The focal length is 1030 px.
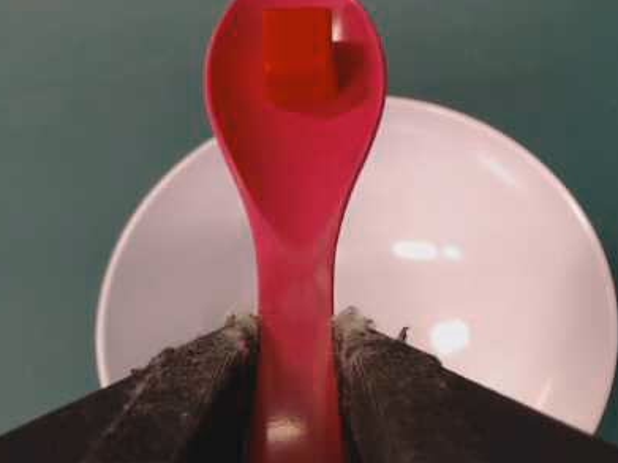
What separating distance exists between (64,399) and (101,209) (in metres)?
0.081

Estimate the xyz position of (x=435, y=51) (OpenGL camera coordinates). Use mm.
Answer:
(53, 75, -437)

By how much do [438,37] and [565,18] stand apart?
2.12 inches

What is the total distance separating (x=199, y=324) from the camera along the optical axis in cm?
34.5

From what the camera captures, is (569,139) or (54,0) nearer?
(569,139)

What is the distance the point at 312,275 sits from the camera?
0.541 feet

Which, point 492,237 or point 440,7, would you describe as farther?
point 440,7

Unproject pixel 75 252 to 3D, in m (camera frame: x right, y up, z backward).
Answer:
(-0.091, -0.008, -0.401)

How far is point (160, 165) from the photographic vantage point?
0.418 m

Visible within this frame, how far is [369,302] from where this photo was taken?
1.212 feet

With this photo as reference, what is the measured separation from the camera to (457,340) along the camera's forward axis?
355mm

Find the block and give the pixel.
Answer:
(299, 51)

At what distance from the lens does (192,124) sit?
0.427 metres

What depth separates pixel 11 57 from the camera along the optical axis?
1.490 ft

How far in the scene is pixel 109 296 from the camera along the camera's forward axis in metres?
0.314

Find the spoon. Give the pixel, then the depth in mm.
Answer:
(294,226), 168 mm

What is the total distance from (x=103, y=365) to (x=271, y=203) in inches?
5.88

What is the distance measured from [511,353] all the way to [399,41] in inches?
6.25

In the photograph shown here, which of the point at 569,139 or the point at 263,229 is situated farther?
the point at 569,139
